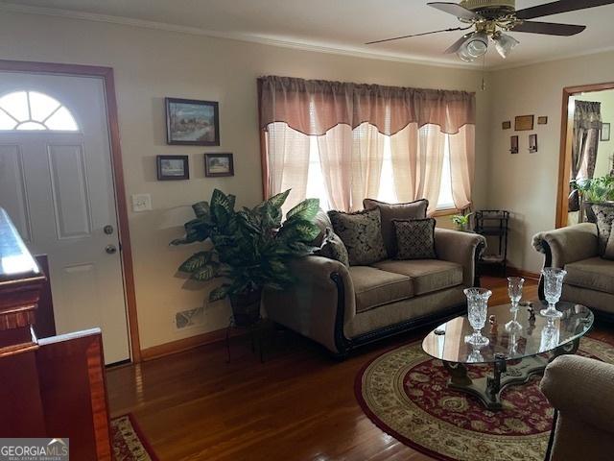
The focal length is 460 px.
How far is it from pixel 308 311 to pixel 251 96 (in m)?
1.79

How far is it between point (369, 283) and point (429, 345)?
877mm

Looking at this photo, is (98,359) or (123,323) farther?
(123,323)

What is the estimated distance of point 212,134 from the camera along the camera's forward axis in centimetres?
354

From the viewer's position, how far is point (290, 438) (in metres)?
2.37

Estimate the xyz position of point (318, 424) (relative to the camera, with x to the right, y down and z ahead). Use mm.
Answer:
(60, 1058, 2480)

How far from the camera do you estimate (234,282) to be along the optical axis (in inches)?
129

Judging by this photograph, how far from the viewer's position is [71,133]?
300cm

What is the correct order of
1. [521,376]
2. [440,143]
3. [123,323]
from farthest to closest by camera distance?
1. [440,143]
2. [123,323]
3. [521,376]

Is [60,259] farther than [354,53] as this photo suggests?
No

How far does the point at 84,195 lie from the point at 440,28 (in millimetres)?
2929

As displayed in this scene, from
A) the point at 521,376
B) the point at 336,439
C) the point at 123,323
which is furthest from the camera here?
the point at 123,323

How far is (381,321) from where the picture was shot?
11.2ft

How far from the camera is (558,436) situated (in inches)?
61.9

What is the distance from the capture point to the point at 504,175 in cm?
553

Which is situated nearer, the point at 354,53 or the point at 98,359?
the point at 98,359

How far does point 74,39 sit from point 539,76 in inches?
181

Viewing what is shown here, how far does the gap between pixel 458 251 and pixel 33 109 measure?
338cm

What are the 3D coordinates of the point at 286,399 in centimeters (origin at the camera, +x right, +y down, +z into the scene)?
(-13, 102, 277)

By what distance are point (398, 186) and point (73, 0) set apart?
3231 millimetres

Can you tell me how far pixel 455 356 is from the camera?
2408 millimetres

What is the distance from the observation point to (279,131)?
3844mm

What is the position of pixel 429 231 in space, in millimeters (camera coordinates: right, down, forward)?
(1111, 13, 4137)
